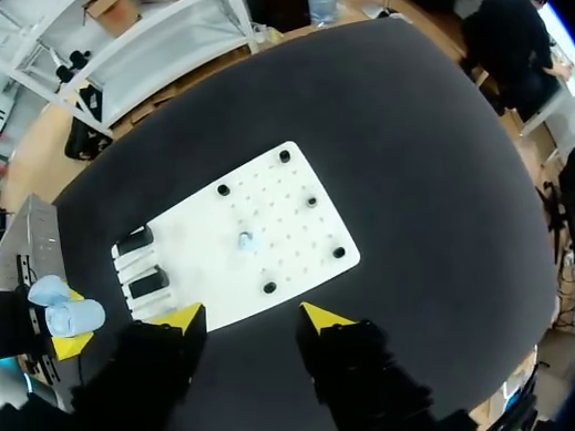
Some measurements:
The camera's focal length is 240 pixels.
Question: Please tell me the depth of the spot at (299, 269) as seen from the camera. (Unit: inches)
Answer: The range from the camera to the spot at (299, 269) is 9.6 in.

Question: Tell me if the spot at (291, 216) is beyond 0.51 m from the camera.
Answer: No

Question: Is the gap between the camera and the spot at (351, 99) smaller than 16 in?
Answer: Yes

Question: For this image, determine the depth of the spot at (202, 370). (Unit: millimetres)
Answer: From the viewpoint of this photo, the spot at (202, 370) is 232 mm away.

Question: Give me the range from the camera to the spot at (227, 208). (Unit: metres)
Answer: Measured from the camera, the spot at (227, 208) is 0.263 m away.

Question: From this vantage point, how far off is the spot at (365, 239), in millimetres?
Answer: The distance between the lens and the spot at (365, 239) is 247 mm.

